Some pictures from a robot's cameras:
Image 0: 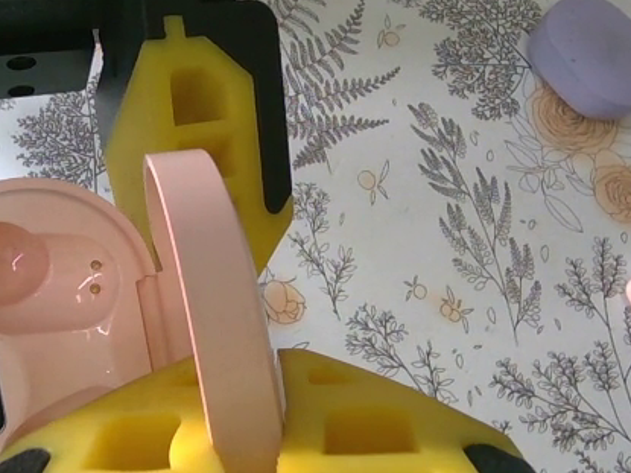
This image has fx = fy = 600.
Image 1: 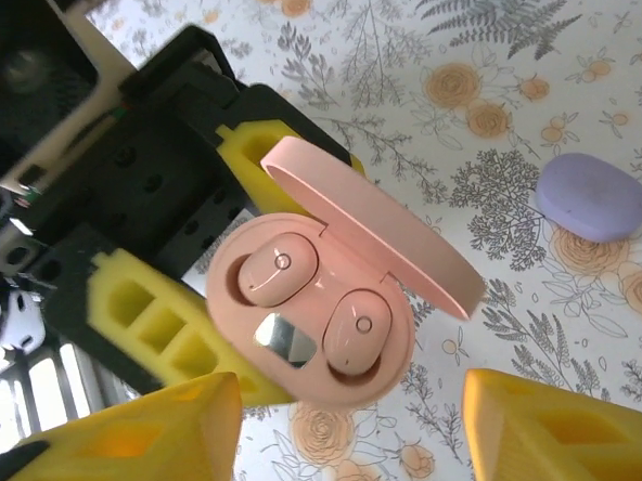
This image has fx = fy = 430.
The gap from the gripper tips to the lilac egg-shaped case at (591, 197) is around 203 millimeters.
